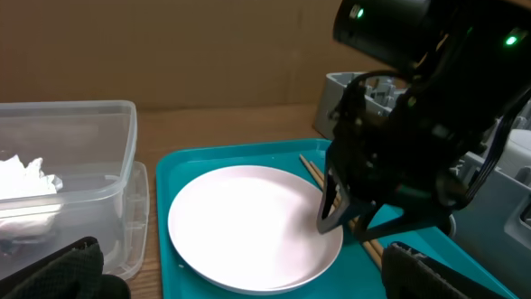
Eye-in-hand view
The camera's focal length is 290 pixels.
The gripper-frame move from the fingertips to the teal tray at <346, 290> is 0.096 m to the right, 0.165 m down and 0.116 m forward.
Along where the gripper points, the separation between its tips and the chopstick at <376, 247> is 0.164 m.
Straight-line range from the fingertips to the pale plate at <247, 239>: 0.226 m.
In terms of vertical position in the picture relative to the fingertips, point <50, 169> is further up.
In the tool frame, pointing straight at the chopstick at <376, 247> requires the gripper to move down.
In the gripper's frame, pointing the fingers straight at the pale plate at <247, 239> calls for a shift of 0.005 m to the right and 0.151 m down.
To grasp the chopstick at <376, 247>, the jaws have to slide right.
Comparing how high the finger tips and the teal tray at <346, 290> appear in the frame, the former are higher.
